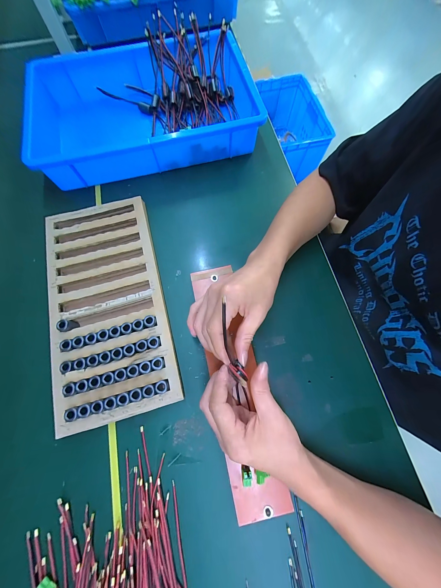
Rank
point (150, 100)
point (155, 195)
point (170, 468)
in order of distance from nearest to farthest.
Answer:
point (170, 468), point (155, 195), point (150, 100)

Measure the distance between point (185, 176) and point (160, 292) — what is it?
257mm

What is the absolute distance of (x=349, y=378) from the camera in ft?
1.075

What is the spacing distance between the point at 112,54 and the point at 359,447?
0.787m

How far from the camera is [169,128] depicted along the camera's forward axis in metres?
0.463

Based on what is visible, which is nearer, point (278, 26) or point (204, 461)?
point (204, 461)

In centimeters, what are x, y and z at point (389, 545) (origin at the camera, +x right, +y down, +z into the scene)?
(16.9, 25.0, 21.7)

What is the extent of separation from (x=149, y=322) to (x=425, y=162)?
375 millimetres

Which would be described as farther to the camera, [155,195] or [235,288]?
[155,195]

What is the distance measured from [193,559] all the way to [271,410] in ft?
0.703

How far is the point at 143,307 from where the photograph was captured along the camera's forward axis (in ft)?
1.177

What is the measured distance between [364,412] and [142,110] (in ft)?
2.269

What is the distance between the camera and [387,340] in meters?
0.277

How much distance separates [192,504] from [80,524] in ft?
0.464

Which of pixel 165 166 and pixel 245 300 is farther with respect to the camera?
pixel 165 166

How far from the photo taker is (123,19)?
47.5cm

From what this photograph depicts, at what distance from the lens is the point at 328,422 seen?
1.004 feet

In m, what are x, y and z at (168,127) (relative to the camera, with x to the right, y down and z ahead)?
(-0.110, -0.354, 0.463)

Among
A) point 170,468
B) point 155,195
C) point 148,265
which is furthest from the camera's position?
point 155,195

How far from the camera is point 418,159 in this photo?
0.227 m

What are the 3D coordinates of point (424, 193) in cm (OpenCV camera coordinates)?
(20.9, -10.3, 22.3)

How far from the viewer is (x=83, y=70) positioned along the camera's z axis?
441 millimetres

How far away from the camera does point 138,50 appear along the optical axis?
409 millimetres
